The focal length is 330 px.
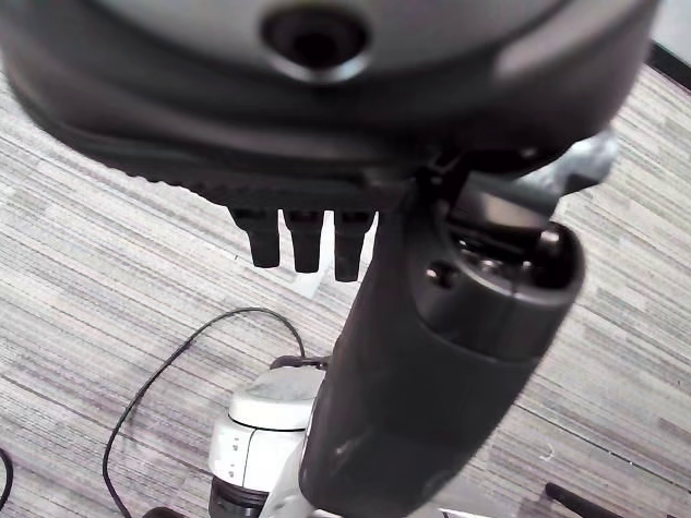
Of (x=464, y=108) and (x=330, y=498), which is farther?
(x=330, y=498)

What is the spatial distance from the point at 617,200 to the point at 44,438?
131.6cm

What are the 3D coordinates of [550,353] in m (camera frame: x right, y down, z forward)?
(0.455, 0.212, 0.702)

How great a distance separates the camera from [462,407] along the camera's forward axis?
73 mm

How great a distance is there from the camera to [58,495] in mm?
493

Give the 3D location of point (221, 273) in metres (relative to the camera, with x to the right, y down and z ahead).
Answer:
(-0.239, 0.030, 0.620)

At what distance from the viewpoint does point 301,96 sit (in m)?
0.046

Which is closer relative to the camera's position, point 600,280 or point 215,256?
point 215,256

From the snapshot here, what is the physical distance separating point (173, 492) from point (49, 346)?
0.325 meters

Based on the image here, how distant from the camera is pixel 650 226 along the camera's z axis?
2.727 feet

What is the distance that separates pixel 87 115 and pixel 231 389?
1.989 ft

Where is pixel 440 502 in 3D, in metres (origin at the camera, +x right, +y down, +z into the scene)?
(0.050, 0.129, 0.164)

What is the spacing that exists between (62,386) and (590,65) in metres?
0.743

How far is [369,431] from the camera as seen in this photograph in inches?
3.55

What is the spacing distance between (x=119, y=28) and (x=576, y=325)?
906 mm

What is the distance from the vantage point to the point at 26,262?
1.842ft

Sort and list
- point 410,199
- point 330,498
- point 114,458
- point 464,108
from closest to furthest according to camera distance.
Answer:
point 464,108
point 410,199
point 330,498
point 114,458

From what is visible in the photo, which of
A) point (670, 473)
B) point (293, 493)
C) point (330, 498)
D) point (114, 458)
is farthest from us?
point (670, 473)

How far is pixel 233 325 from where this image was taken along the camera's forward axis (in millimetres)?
598

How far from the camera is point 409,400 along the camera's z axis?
7.8 cm

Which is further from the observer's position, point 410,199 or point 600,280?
point 600,280

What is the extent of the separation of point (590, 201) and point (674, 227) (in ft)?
0.889

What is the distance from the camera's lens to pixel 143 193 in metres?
0.629
